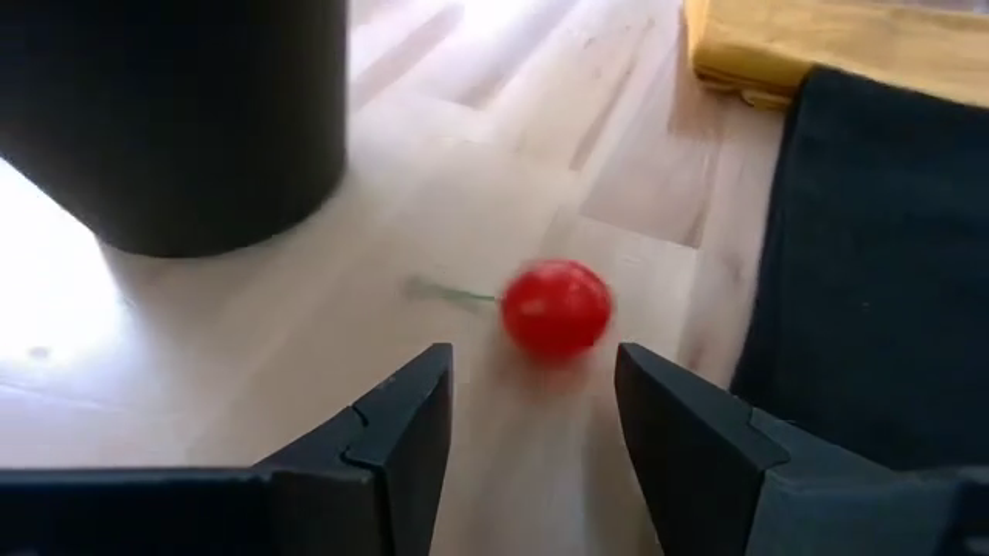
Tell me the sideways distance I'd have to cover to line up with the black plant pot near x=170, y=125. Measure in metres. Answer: left 0.079 m
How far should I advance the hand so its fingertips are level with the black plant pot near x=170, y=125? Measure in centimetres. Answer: 1.2 cm
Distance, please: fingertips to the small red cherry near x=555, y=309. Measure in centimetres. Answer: 1.3 cm
